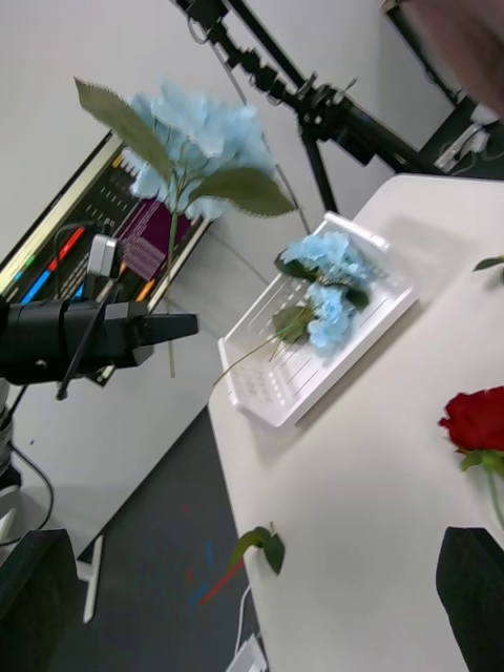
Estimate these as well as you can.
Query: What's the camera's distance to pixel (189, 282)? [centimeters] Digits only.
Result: 240.1
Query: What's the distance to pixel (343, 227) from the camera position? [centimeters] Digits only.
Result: 75.0
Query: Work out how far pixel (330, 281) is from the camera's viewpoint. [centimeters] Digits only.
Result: 78.9
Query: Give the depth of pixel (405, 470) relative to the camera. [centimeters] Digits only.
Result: 52.2
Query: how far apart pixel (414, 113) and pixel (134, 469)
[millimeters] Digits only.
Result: 2920
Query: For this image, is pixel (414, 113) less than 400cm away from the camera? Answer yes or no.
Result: Yes.
